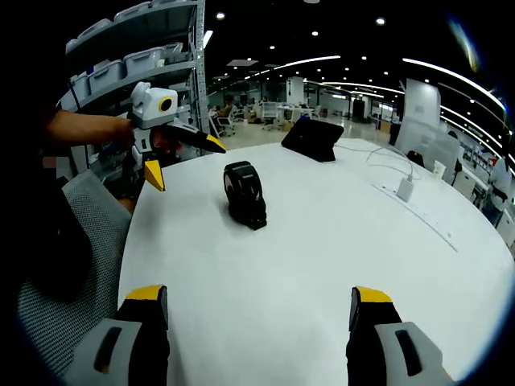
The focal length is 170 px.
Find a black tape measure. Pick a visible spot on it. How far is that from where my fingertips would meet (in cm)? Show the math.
Where the fingertips would meet: pixel (264, 282), depth ≈ 12.5 cm
Black tape measure: pixel (247, 207), depth ≈ 25.7 cm
Ahead = object depth − fingertip depth = 25.7 − 12.5 = 13.2 cm
Right of the fingertips ≈ -2.2 cm
Down from the fingertips ≈ -5.9 cm
Total distance = √(ahead² + right² + down²) = √(13.2² + (-2.2)² + (-5.9)²) = 14.6 cm
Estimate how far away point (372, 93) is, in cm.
389.5
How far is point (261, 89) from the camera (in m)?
4.878
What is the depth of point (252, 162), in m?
0.510
